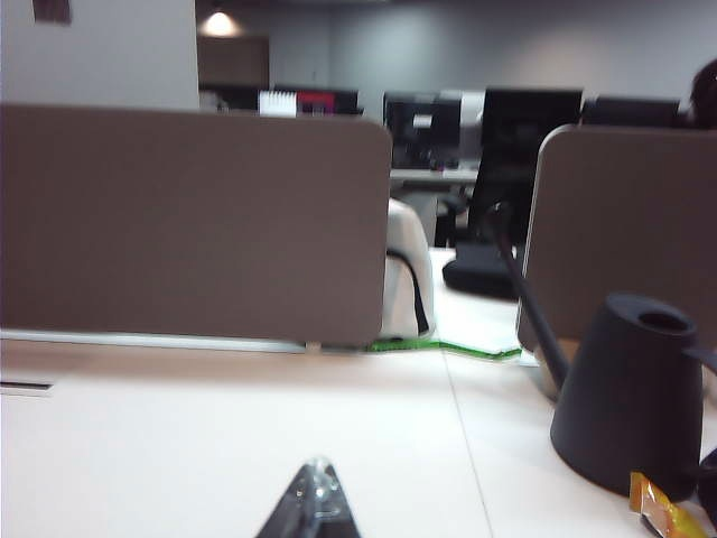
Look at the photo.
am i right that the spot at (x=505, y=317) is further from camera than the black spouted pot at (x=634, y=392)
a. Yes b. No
a
